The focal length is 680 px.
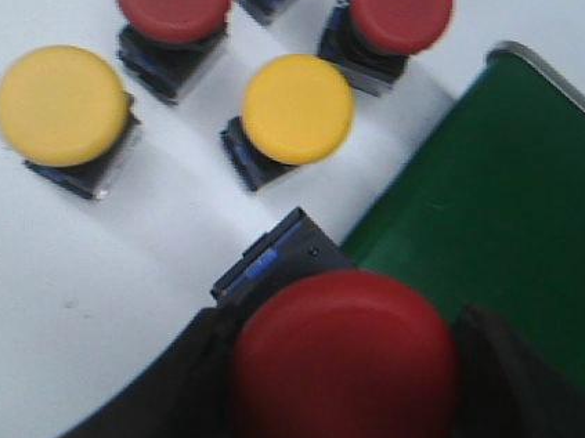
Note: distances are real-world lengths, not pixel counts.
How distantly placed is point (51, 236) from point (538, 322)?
192 millimetres

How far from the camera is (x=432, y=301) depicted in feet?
0.762

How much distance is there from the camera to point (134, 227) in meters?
0.288

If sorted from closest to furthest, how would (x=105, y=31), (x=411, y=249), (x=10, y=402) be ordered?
(x=411, y=249) < (x=10, y=402) < (x=105, y=31)

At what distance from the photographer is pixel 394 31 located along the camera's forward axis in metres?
0.234

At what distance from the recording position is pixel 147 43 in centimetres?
25.7

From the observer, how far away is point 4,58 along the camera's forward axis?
0.288 m

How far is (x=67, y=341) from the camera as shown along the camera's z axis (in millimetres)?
279

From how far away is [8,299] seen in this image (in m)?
0.278

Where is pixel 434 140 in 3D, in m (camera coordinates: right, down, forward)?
(0.052, -0.029, 0.245)

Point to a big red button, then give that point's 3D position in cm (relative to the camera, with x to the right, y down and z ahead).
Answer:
(345, 386), at (0.8, 2.7, 10.9)

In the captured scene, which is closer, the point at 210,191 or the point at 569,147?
the point at 569,147

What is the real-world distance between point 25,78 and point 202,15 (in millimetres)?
58

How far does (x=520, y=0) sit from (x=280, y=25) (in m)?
0.122

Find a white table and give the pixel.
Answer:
(28, 315)

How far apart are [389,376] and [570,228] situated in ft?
0.526

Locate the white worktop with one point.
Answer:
(14, 288)

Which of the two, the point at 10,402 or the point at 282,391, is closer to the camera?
the point at 282,391

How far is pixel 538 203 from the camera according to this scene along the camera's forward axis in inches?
9.52

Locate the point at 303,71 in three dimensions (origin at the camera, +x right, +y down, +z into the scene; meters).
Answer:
(0.004, -0.050, 0.227)
